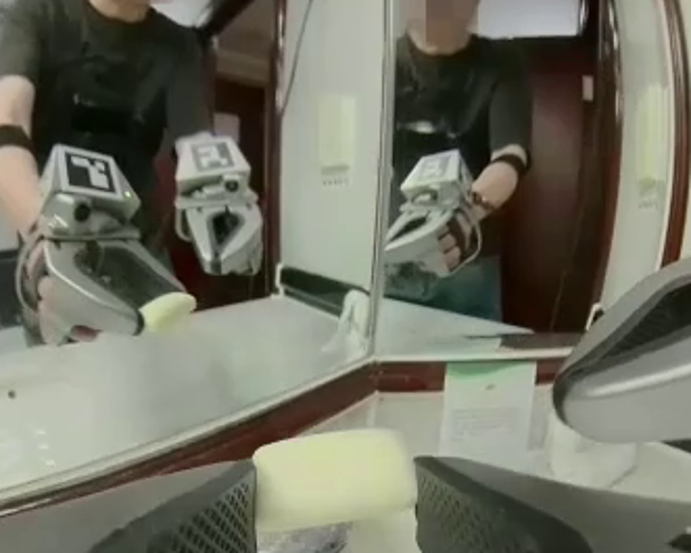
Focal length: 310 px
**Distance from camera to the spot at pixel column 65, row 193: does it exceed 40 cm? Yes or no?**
No.

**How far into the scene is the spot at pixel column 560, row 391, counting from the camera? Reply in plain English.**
Close to 10.3 cm.

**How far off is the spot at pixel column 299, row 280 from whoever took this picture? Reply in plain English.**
Roughly 82.6 cm from the viewpoint.

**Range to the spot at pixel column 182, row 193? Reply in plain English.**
The camera is 37.7 cm from the spot at pixel column 182, row 193.

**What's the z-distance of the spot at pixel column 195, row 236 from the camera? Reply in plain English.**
Looks like 34.3 cm.

